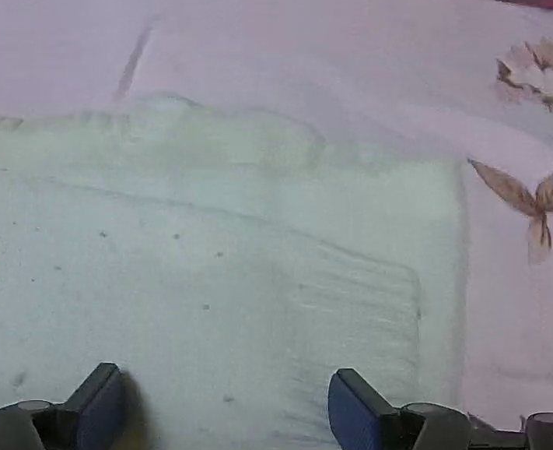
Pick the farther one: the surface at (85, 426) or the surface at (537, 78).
surface at (537, 78)
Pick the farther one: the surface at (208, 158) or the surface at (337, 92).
surface at (337, 92)
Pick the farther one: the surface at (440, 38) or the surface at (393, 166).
surface at (440, 38)
